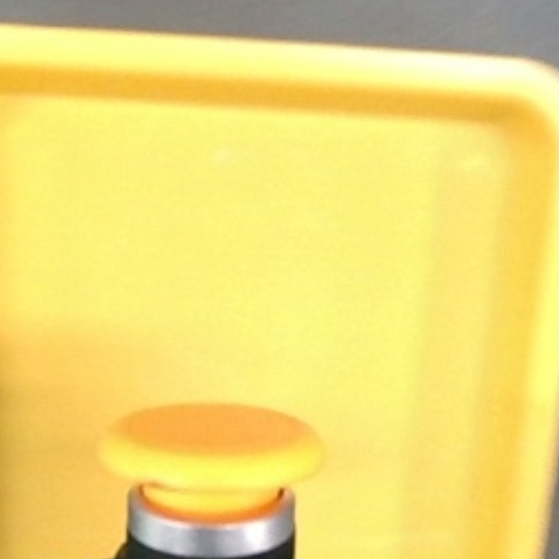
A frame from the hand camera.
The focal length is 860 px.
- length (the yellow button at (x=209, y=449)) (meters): 0.037
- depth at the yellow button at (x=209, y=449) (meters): 0.143
